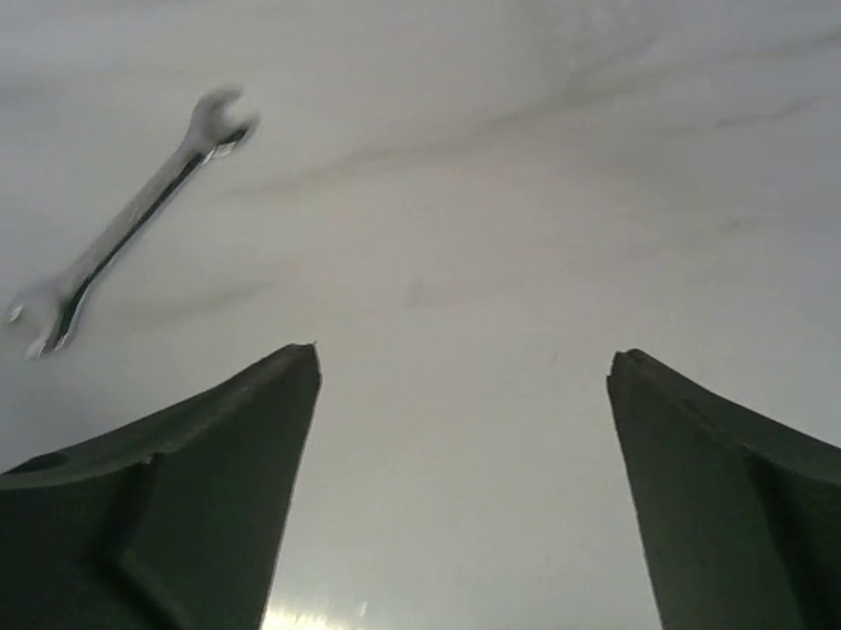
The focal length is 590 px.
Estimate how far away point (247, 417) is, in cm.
10.3
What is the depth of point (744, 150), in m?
0.30
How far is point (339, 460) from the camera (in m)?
0.29
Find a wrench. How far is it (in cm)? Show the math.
Pixel: (54, 300)
Endpoints: (36, 326), (228, 119)
Size in pixels = sqrt((228 - 36)^2 + (326 - 119)^2) = 282 px
Actual size ≈ 14.1 cm
Depth = focal length * actual size / size in pixels = 590 * 14.1 / 282 = 29.5 cm
